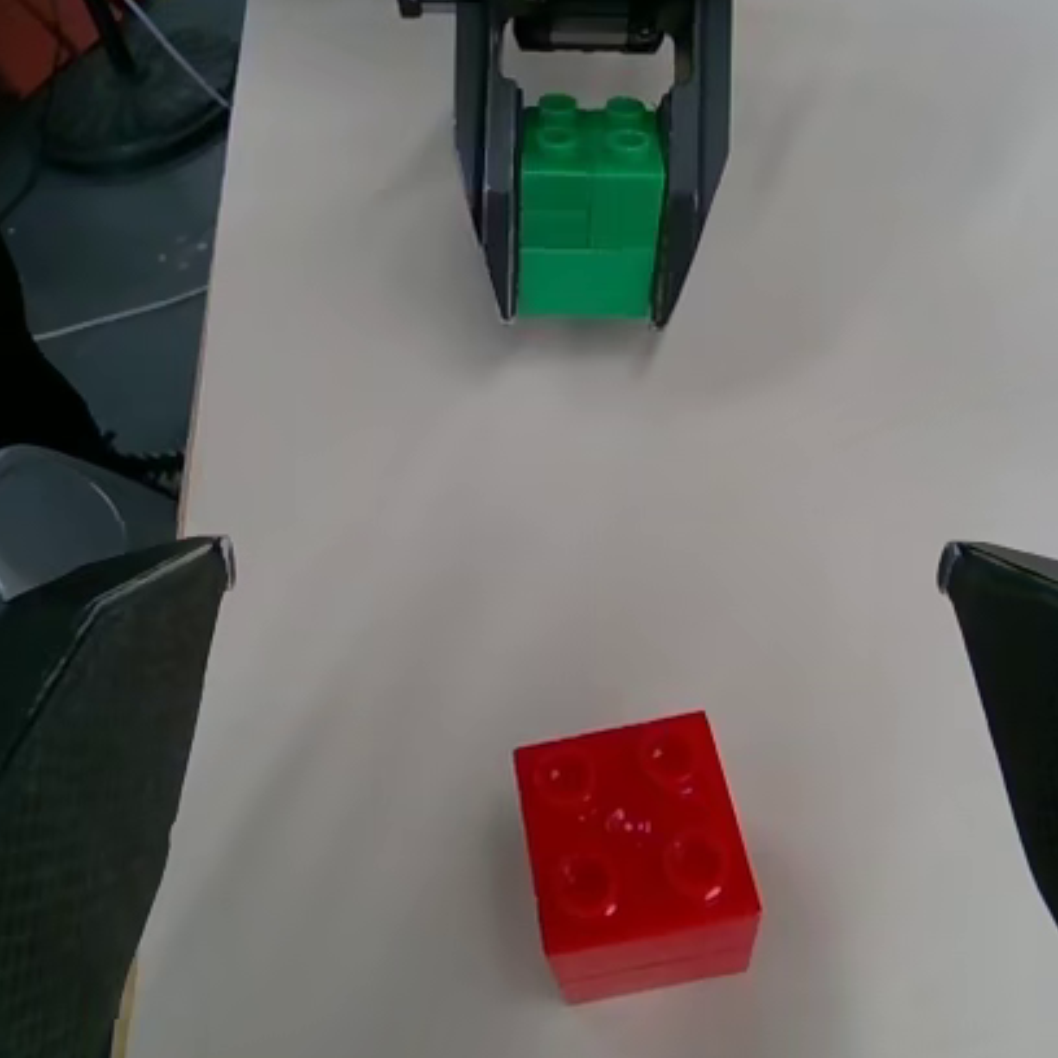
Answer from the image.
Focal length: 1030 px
Guess how far the red cube at (646, 895) is from the lens. I need it in inches. Leave out the unit. Answer: 5.6
Width across the red cube at (646, 895), please. I need it in inches. Leave out the unit. Answer: 1.2
